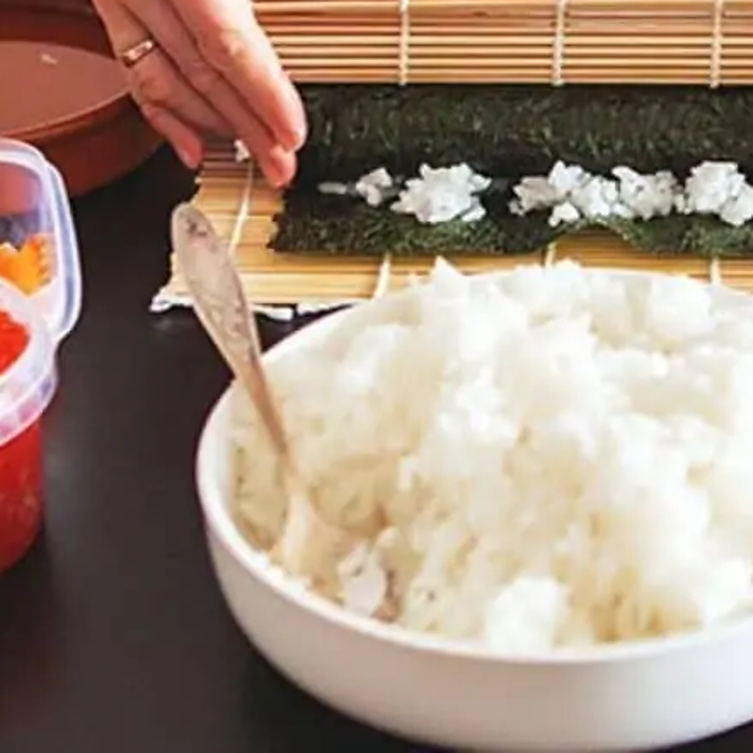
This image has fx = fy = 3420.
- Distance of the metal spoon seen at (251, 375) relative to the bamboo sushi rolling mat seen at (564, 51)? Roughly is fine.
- ~26 cm
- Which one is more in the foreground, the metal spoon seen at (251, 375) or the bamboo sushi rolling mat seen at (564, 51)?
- the metal spoon
